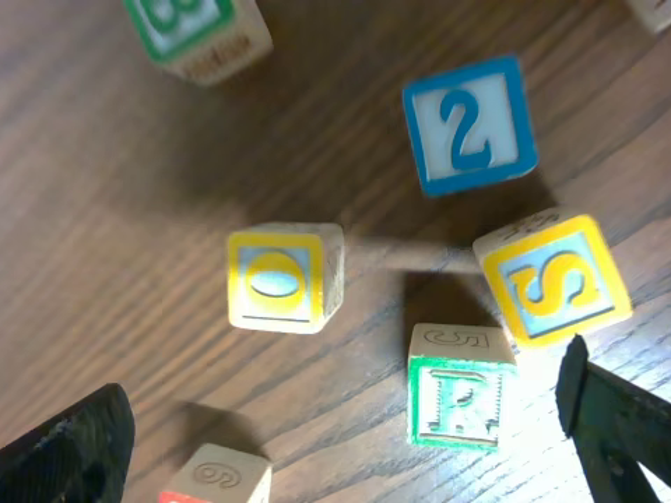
In this image, the depth of the spot at (218, 376) is roughly 18 cm.
In this image, the depth of the spot at (475, 454) is roughly 16 cm.
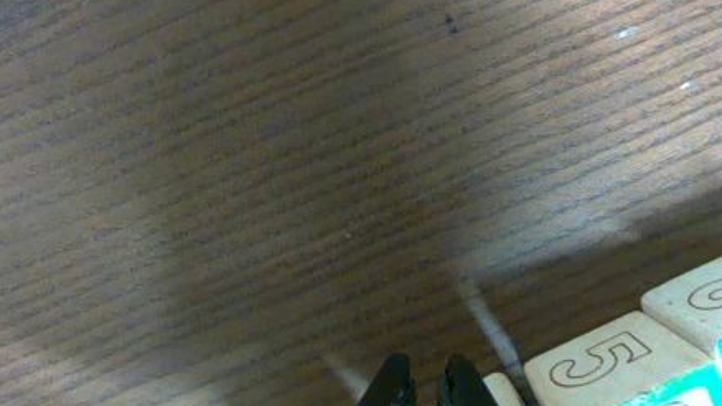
In this image, the depth of the spot at (694, 203) is roughly 11 cm.
In this image, the depth of the spot at (356, 396) is roughly 12 cm.
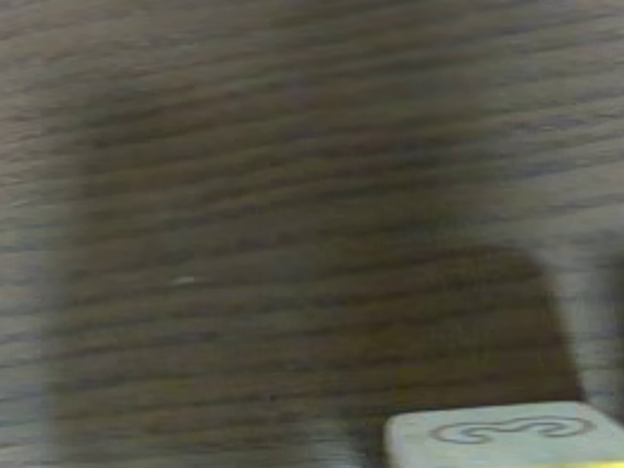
In this image, the depth of the spot at (68, 254) is roughly 12 cm.
In this image, the depth of the spot at (421, 113) is roughly 12 cm.
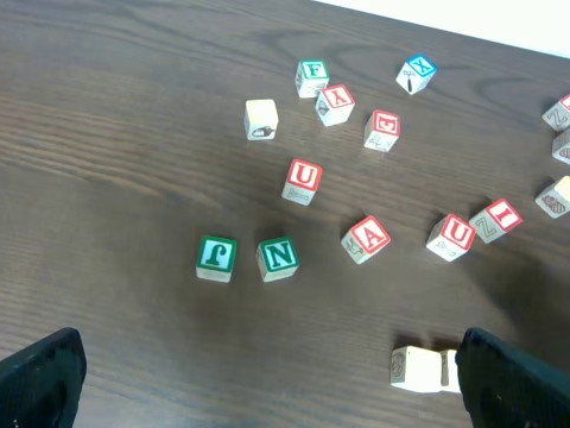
In this image, the depth of the spot at (524, 238) is roughly 43 cm.
In this image, the depth of the spot at (67, 407) is roughly 9 cm.
